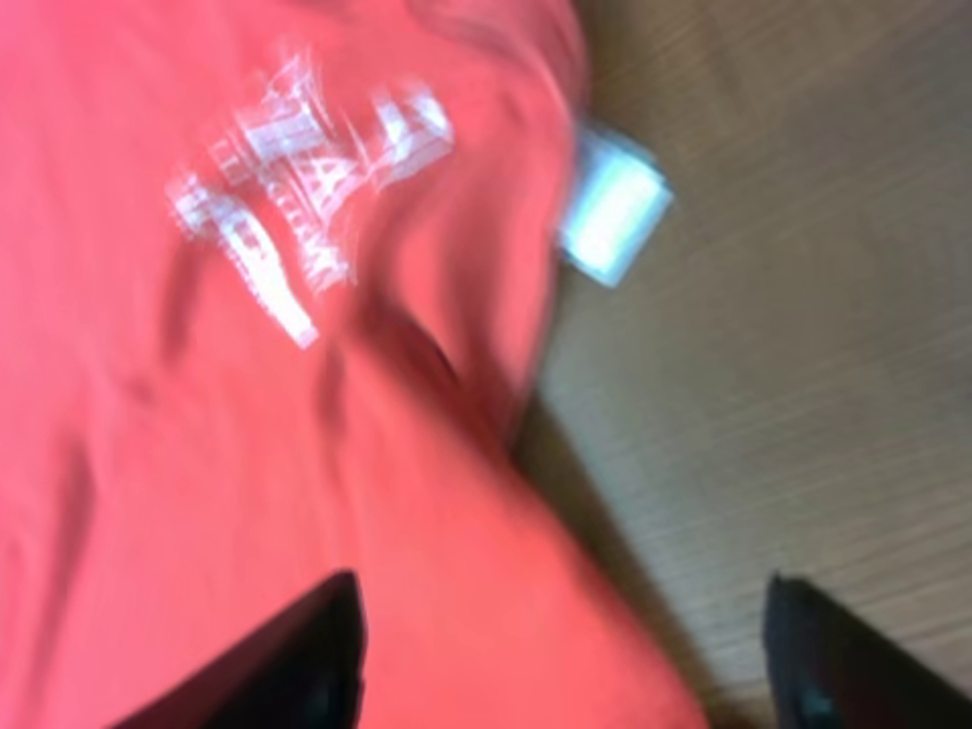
[request] how far is the red T-shirt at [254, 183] away from the gripper tips
[reply] 21.3cm
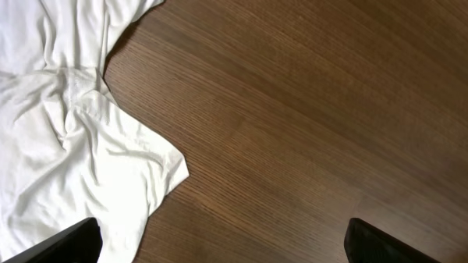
[request] how far is the large white shirt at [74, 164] away from the gripper tips
[reply] 17.9cm
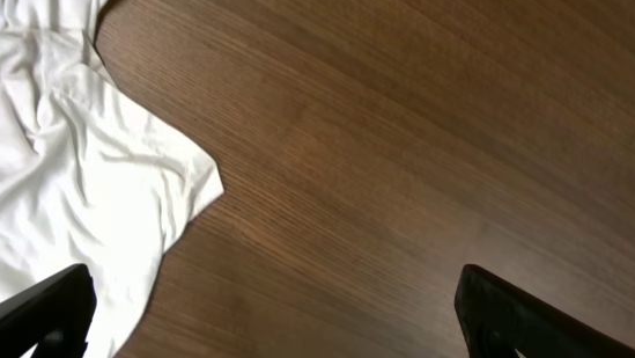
[request] how far is the large white shirt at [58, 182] away from the gripper tips
[reply] 17.8cm
